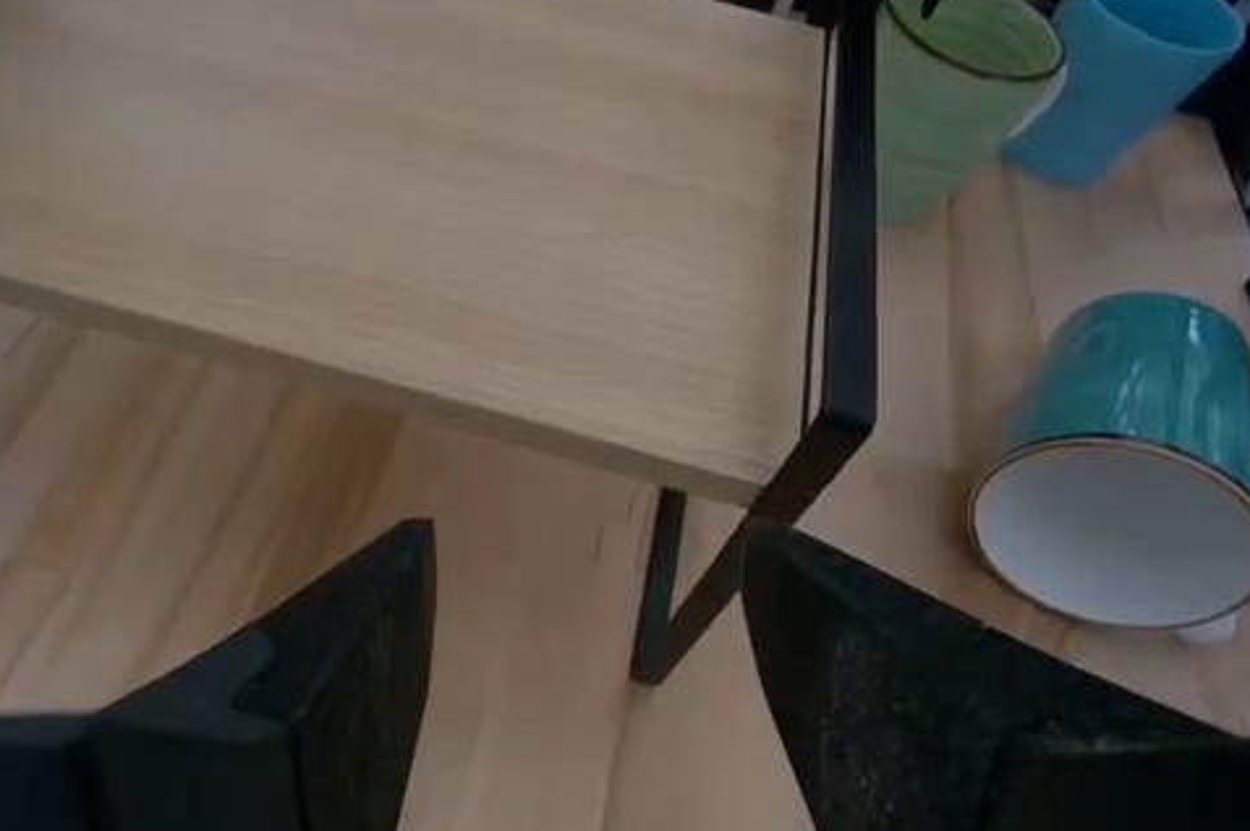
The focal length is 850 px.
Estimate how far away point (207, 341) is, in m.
0.201
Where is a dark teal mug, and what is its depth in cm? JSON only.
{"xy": [1123, 529], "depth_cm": 32.0}
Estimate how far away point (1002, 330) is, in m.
0.441
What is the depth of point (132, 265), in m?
0.205
